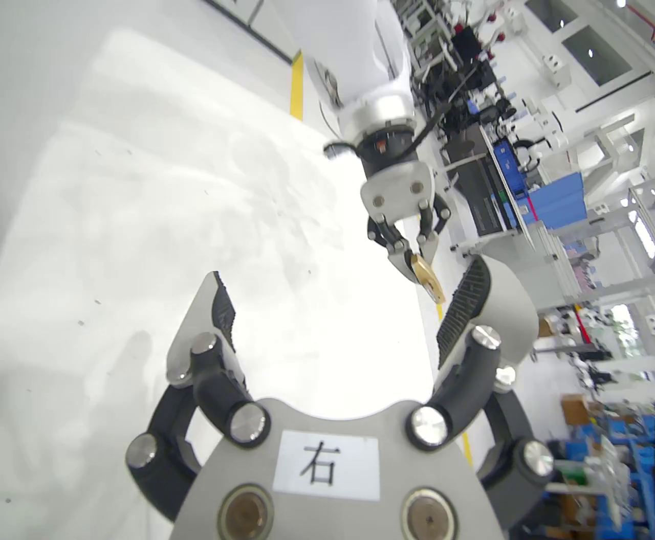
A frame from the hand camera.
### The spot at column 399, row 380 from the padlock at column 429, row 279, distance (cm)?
25.4cm

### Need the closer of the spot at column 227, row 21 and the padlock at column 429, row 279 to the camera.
the padlock at column 429, row 279

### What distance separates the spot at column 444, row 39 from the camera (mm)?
4444mm

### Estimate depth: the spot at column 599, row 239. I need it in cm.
263.7cm

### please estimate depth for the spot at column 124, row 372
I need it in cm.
19.5cm

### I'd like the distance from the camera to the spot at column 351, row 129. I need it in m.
0.251m

